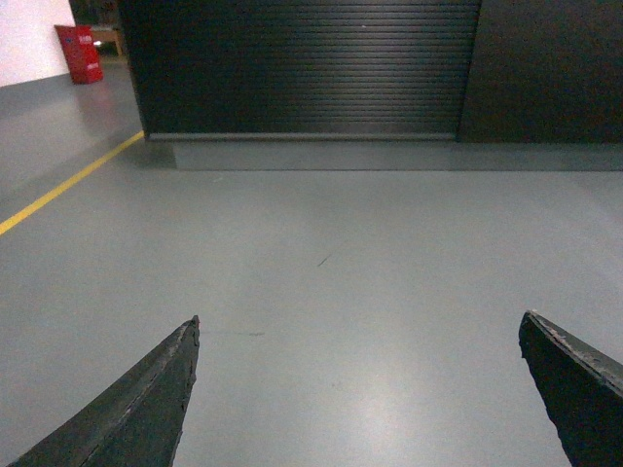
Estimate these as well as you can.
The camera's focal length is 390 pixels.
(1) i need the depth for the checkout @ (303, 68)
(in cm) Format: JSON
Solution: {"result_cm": 157.3}
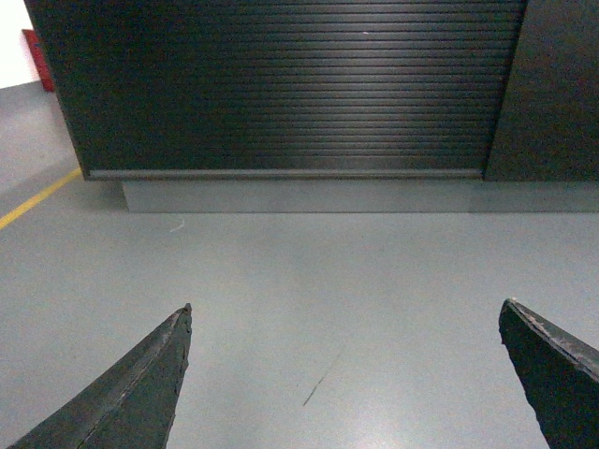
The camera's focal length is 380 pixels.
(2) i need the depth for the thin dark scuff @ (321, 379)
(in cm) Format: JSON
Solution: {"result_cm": 76.7}
